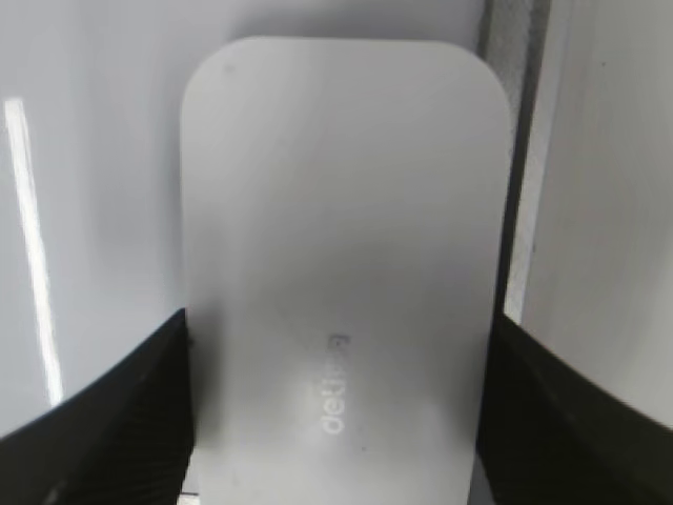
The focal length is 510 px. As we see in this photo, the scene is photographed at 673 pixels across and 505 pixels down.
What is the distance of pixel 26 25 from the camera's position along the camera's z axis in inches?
5.04

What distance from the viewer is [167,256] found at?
144 millimetres

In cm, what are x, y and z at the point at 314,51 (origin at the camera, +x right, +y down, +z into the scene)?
(-0.4, -3.2, 9.2)

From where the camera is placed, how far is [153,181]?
0.452 ft

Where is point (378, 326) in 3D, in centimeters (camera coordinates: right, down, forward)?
(0.8, 1.8, 10.1)

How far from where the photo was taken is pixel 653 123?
0.430ft

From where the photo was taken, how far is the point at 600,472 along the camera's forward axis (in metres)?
0.062

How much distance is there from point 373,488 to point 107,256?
93mm

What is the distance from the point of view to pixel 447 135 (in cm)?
9.5

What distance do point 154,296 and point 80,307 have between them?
0.022m

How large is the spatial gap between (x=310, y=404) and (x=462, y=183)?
0.175 feet

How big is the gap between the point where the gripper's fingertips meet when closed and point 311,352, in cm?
1.9

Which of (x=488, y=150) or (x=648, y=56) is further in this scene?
(x=648, y=56)

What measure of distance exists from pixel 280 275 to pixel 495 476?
56 millimetres

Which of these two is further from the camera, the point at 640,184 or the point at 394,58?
the point at 640,184

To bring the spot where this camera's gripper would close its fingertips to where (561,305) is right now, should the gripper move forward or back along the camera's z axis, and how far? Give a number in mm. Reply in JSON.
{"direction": "forward", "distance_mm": 26}

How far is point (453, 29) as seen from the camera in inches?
4.83

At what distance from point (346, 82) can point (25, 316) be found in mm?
121

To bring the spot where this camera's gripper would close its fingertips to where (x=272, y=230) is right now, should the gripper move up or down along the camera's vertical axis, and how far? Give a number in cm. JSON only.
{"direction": "up", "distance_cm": 2.6}

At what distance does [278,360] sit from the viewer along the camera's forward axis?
0.338ft

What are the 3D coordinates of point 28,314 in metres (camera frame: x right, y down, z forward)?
(-0.090, 0.023, 0.151)

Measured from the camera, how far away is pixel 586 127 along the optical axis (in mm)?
132

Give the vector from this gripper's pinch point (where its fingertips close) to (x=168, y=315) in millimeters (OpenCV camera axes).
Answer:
(-48, -2, 28)

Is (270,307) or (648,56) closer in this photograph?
(270,307)
